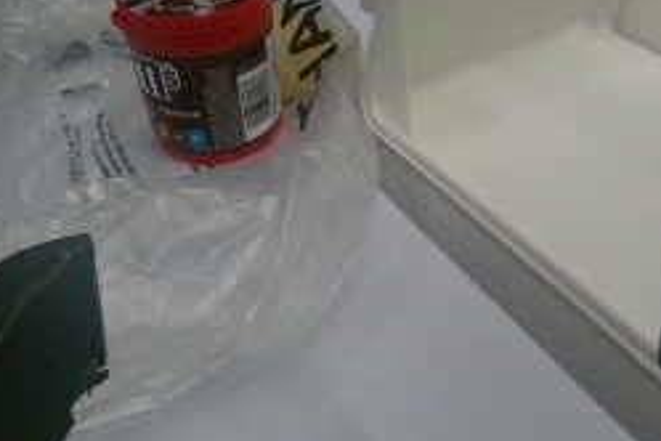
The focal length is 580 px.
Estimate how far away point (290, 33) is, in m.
0.297
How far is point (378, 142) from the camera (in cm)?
25.0
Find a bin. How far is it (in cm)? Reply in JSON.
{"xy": [630, 155], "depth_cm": 26.7}
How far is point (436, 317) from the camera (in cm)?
20.9
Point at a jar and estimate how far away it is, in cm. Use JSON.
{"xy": [200, 51], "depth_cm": 22.7}
